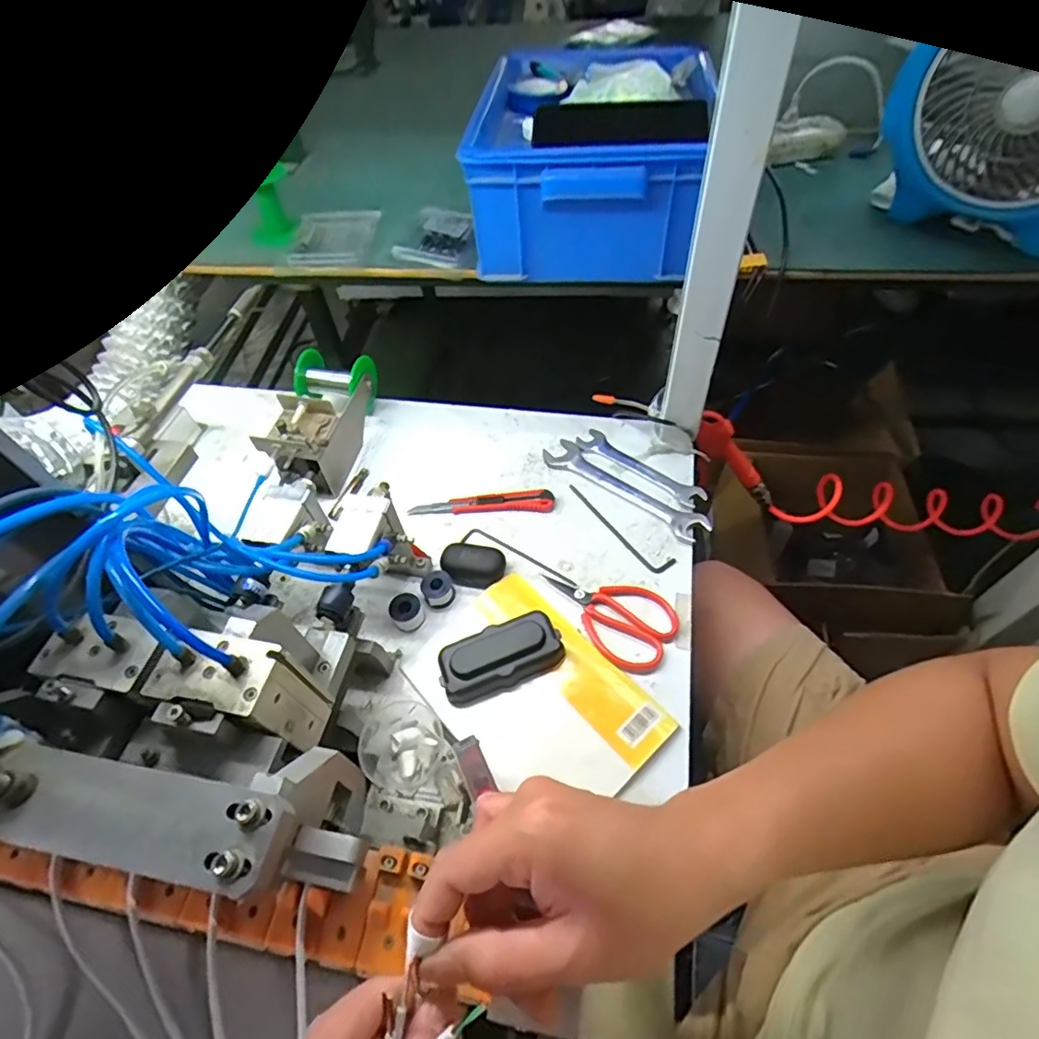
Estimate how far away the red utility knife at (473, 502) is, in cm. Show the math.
Opposite edges: (409, 508), (554, 506)
Actual span across the view ≈ 15.6 cm
Span in pixels = √((554 - 409)² + (508 - 506)²) = 145 px
Focal length ≈ 560 px
Distance = focal length × actual span / span in pixels = 560 × 15.6 / 145 = 60.2 cm
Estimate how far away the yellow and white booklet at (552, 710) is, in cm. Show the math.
Opposite edges: (452, 619), (623, 790)
Actual span across the view ≈ 20.7 cm
Span in pixels = √((623 - 452)² + (790 - 619)²) = 242 px
Distance = focal length × actual span / span in pixels = 560 × 20.7 / 242 = 47.9 cm
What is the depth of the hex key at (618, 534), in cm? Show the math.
Opposite edges: (569, 489), (674, 565)
Actual span across the view ≈ 13.5 cm
Span in pixels = √((674 - 569)² + (565 - 489)²) = 130 px
Distance = focal length × actual span / span in pixels = 560 × 13.5 / 130 = 58.2 cm
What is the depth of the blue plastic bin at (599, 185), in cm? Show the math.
Opposite edges: (456, 154), (706, 154)
Actual span across the view ≈ 27.8 cm
Span in pixels = 706 - 456 = 250 px
Distance = focal length × actual span / span in pixels = 560 × 27.8 / 250 = 62.3 cm
